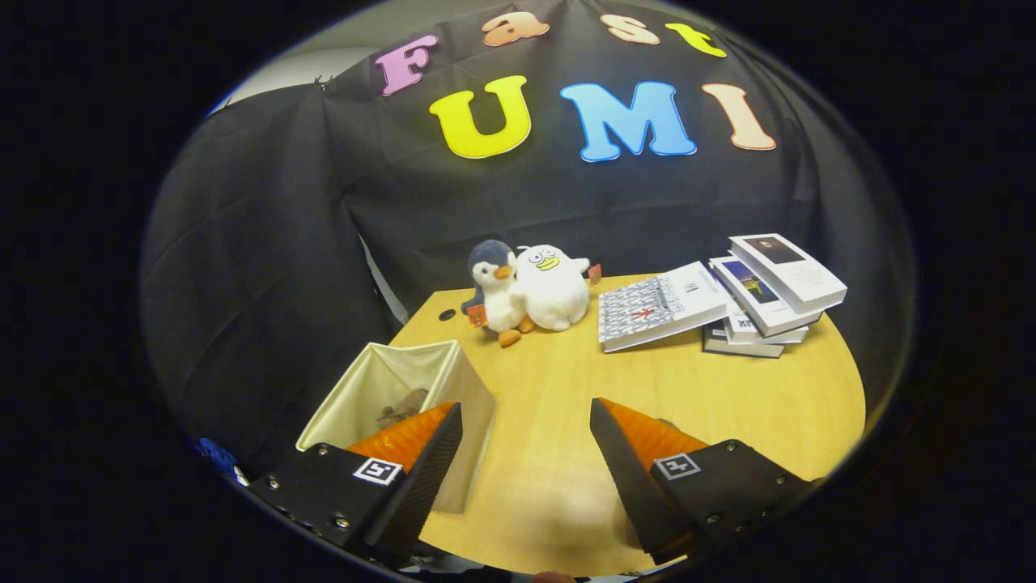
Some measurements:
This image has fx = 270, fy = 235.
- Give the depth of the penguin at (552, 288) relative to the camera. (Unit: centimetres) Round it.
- about 53 centimetres
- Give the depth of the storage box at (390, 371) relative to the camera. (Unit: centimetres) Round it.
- about 42 centimetres
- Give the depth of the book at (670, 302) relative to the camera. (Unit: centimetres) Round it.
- about 44 centimetres
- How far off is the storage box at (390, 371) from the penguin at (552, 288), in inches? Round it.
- about 14 inches
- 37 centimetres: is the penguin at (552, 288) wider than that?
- nope
